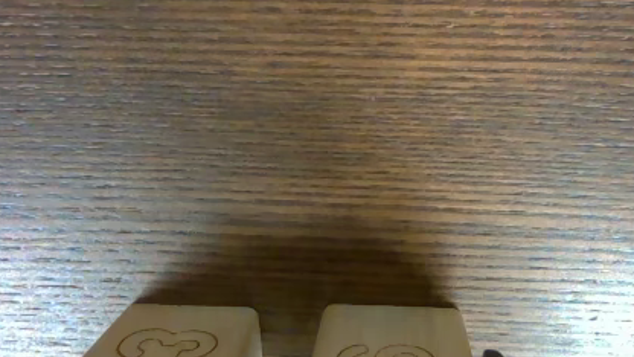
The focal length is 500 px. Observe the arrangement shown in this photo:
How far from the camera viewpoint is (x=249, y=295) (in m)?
0.109

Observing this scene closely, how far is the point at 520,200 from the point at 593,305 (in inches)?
1.18

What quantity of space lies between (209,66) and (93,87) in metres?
0.023

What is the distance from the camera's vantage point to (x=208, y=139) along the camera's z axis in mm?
101

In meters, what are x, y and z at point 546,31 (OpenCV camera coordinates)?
(0.041, -0.026, 0.086)

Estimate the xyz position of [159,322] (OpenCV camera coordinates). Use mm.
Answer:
(-32, 30, 105)

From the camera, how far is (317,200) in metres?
0.101

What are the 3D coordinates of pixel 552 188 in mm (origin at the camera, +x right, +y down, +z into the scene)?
(47, 2, 93)

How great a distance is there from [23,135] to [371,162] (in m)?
0.070

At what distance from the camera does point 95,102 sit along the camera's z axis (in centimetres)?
10.2

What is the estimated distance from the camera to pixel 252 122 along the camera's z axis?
0.099m

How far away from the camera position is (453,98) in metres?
0.092

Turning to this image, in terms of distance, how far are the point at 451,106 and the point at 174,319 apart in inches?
2.80

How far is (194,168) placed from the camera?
0.103 m

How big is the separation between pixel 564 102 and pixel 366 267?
51 millimetres

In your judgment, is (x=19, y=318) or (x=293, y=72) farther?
(x=19, y=318)

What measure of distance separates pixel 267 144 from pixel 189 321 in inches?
1.60

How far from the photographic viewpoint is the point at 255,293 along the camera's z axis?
109 millimetres

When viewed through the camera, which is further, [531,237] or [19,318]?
[19,318]

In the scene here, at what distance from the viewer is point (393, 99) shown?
3.68 inches

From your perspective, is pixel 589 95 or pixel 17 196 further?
pixel 17 196
